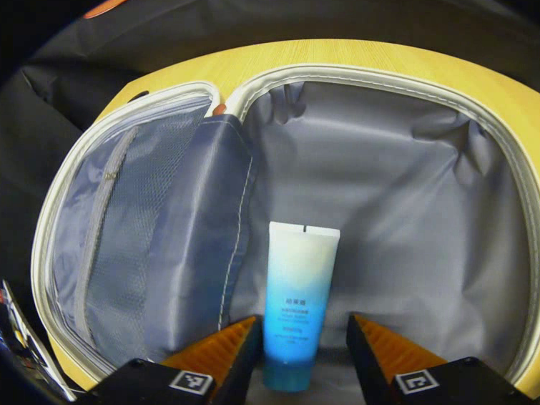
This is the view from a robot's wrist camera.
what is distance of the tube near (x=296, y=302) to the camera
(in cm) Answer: 10.1
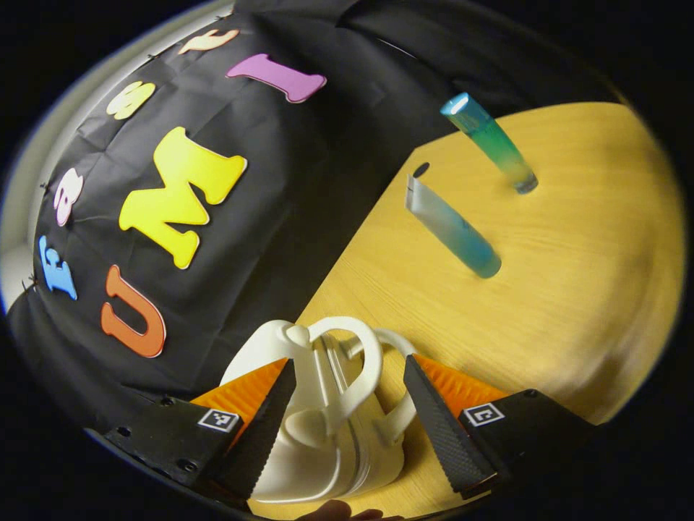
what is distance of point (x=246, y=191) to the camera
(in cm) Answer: 46.9
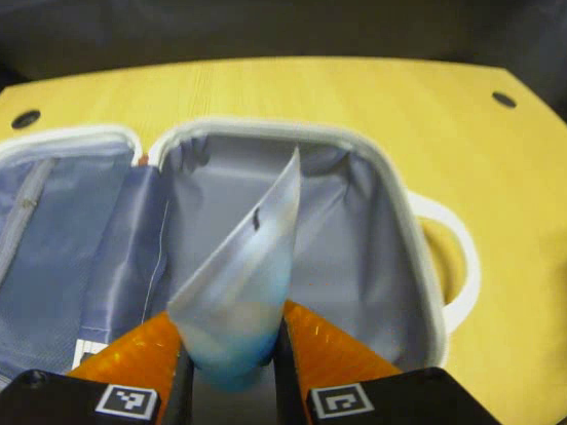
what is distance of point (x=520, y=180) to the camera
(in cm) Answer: 34.6
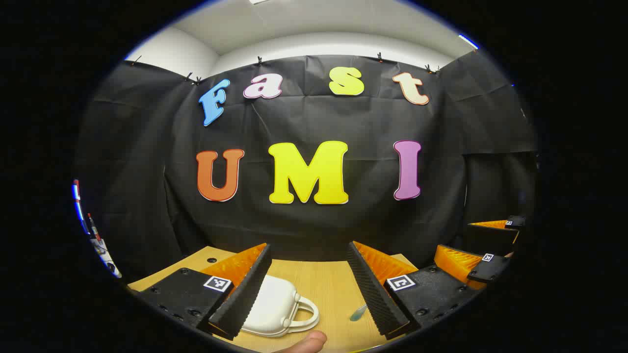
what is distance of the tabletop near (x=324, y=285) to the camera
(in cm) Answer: 45.0
